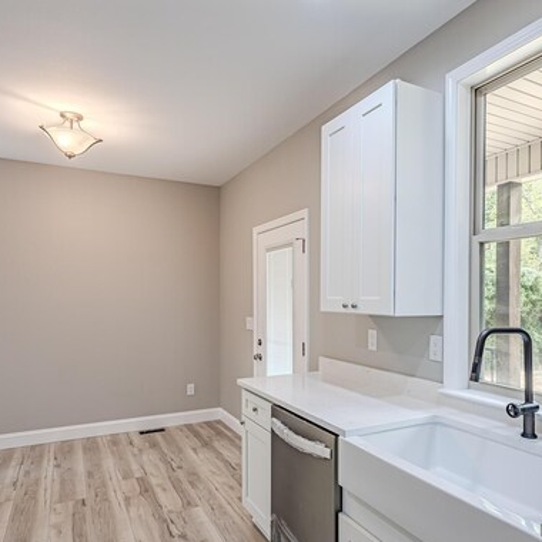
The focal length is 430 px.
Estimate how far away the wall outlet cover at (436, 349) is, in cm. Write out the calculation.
Edge pixels: (435, 334), (435, 361)
Real size ≈ 13.2 cm
Size in pixels = 361 − 334 = 27 px
Depth = focal length × real size / size in pixels = 430 × 13.2 / 27 = 210.2 cm
